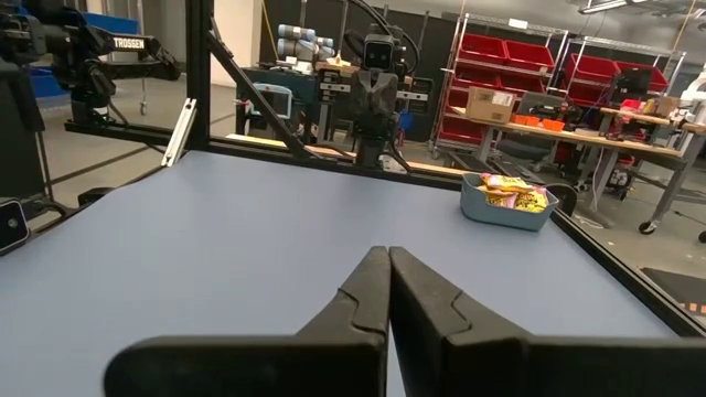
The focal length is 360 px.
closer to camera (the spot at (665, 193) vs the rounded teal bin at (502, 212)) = rounded teal bin at (502, 212)
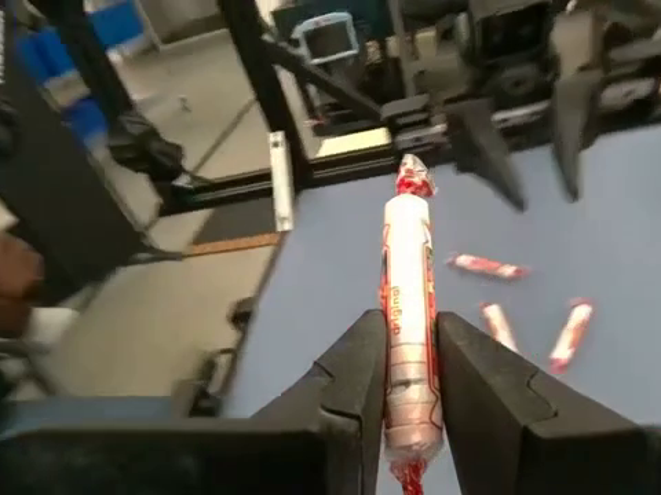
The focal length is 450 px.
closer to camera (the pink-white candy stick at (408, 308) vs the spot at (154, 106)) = pink-white candy stick at (408, 308)
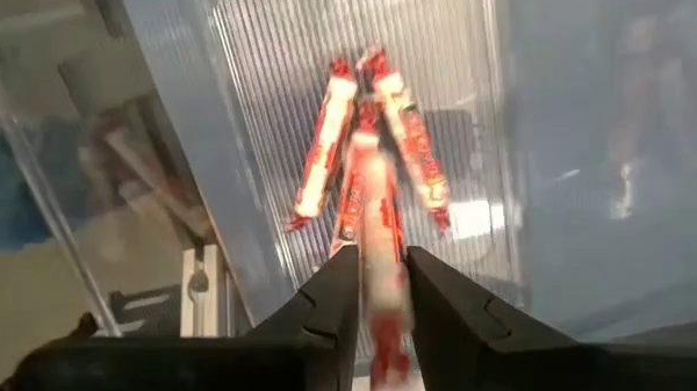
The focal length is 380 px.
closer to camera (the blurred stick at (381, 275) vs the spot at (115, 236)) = blurred stick at (381, 275)
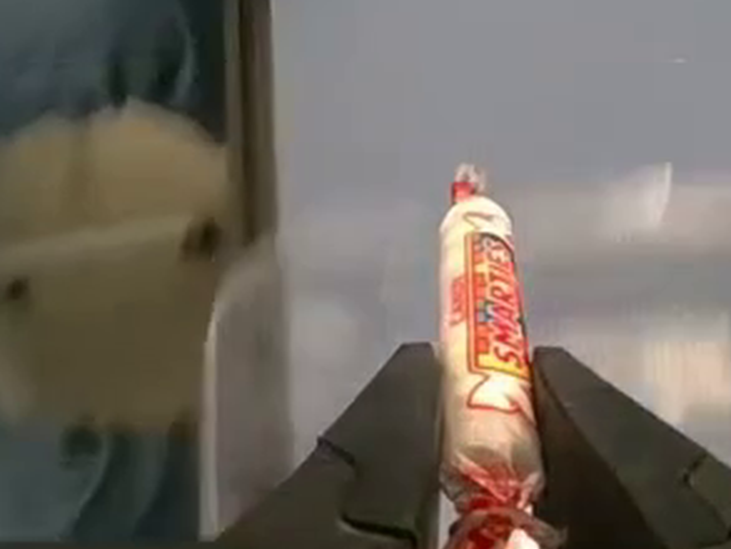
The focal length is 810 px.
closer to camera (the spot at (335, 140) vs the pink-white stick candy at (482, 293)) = pink-white stick candy at (482, 293)
